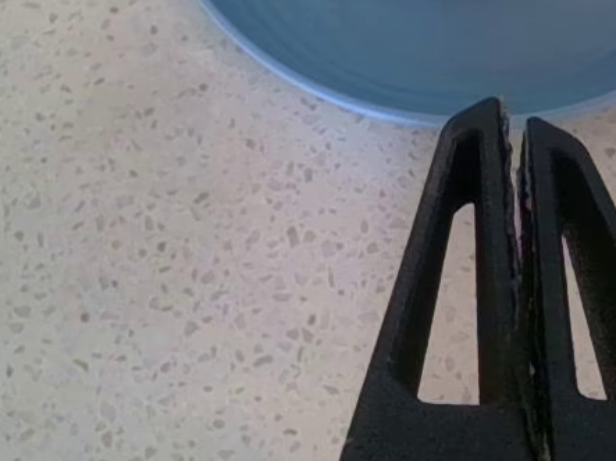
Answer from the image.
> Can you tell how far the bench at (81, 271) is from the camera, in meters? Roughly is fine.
Approximately 0.29 meters.
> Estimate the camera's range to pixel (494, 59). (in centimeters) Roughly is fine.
Approximately 29 centimeters.
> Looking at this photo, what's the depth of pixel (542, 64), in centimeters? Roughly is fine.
Approximately 28 centimeters.
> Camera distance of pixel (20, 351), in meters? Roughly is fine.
Approximately 0.28 meters.
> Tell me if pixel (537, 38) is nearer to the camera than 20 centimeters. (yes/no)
No.
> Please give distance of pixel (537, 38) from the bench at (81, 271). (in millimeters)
Approximately 161 millimeters.
